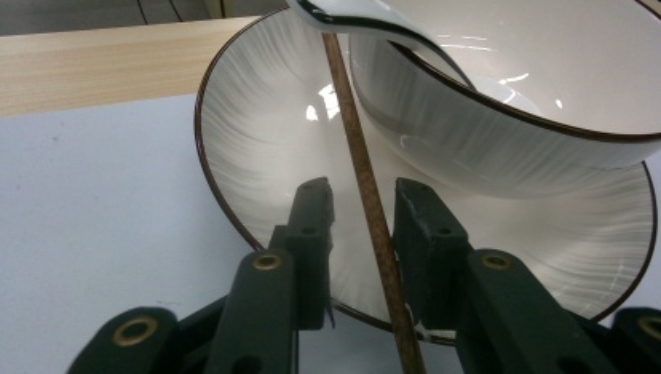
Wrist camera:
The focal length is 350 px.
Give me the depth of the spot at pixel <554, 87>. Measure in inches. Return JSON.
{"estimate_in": 5.7}
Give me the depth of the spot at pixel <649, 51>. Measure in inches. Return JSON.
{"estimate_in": 4.9}
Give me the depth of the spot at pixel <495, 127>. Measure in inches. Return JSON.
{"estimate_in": 3.4}
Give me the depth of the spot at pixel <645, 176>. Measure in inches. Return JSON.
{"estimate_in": 5.3}
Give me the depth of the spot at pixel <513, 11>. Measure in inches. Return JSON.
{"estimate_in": 5.8}
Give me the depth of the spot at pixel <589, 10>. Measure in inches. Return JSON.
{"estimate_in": 5.4}
